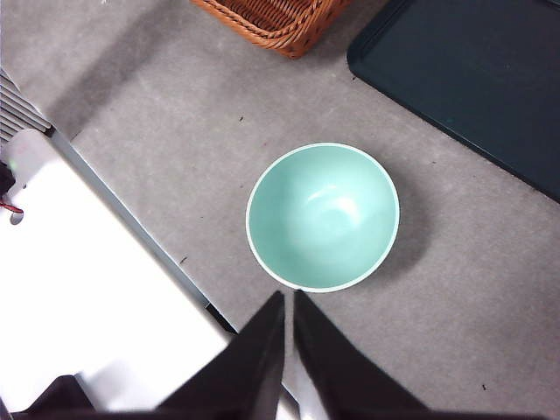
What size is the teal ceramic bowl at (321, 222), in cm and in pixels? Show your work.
Physical span ≈ 11.7 cm
Edge pixels: (246, 217), (398, 217)
Apparent span = 398 − 246 = 152 px
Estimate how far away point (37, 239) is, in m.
0.441
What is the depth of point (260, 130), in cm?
40.7
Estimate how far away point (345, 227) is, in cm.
34.8
